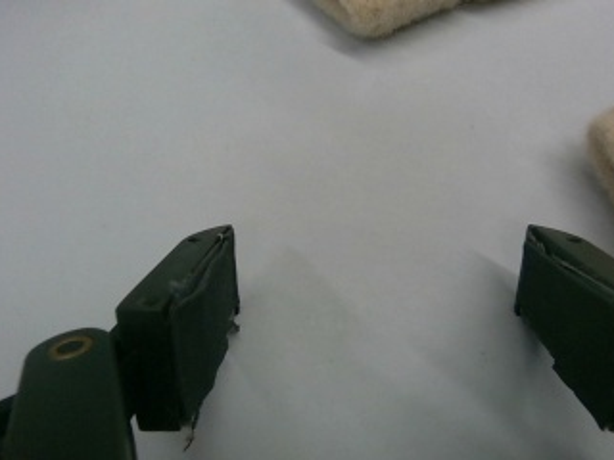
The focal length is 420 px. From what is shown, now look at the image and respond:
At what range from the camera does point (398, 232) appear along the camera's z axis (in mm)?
117

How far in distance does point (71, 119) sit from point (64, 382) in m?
0.118

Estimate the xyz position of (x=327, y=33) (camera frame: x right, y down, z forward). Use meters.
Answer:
(0.008, -0.075, 0.159)

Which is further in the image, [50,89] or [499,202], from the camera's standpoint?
[50,89]

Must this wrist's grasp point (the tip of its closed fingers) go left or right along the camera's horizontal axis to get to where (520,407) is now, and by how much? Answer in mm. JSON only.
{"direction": "right", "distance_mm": 31}

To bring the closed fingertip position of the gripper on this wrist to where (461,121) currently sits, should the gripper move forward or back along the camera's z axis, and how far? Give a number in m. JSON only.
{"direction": "forward", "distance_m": 0.023}

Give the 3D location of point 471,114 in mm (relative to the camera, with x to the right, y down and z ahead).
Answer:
(55, -39, 136)

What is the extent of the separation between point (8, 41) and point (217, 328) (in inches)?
6.39

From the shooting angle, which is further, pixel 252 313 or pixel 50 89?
pixel 50 89

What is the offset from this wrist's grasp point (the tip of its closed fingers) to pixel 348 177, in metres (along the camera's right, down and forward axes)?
(-0.006, -0.023, 0.016)

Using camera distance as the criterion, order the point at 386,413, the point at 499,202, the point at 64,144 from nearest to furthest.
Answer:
the point at 386,413, the point at 499,202, the point at 64,144

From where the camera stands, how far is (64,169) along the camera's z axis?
5.39 inches

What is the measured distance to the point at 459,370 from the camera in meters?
0.098

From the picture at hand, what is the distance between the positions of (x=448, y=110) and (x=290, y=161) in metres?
0.056

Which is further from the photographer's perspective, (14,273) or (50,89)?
(50,89)

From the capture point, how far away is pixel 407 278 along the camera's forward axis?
0.110m

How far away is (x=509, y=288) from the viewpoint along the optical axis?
4.19 inches

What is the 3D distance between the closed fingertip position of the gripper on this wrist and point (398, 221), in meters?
0.014

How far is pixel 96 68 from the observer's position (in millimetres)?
160

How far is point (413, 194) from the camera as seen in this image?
0.123 m

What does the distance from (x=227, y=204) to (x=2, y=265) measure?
0.063 meters

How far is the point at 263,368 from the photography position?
103 millimetres

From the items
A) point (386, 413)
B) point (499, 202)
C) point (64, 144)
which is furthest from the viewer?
point (64, 144)

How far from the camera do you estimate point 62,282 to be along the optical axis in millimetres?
118

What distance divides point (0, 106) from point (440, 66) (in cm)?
15.5

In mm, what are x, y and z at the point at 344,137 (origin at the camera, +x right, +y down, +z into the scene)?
(12, -30, 135)

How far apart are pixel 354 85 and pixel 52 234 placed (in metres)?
0.105
